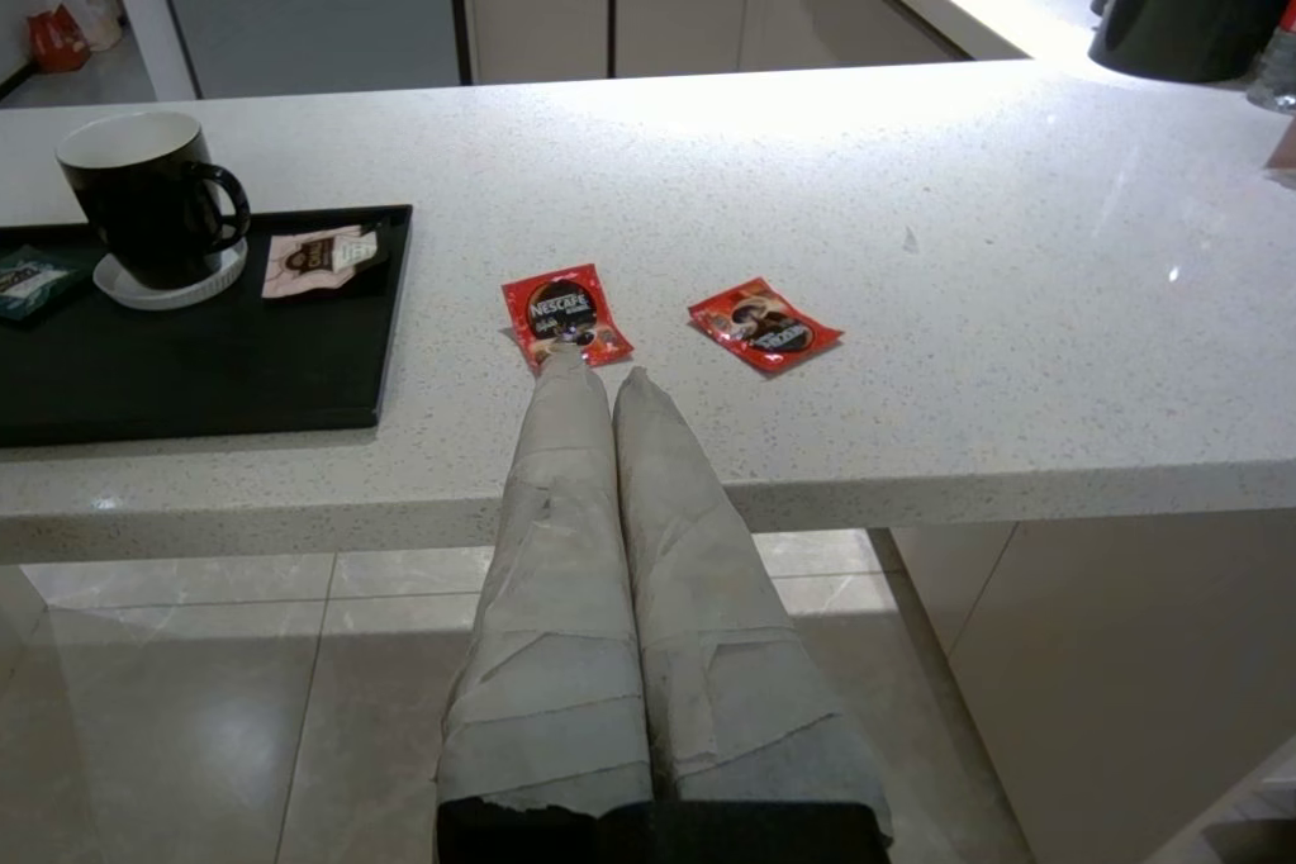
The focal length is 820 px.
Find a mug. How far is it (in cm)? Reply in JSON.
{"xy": [145, 179], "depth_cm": 50.5}
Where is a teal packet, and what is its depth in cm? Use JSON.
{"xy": [32, 276], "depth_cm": 58.0}
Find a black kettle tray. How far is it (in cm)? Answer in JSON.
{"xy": [235, 365], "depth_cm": 50.8}
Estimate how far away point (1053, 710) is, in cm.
101.1
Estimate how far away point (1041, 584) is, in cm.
103.0
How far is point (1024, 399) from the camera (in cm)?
46.8
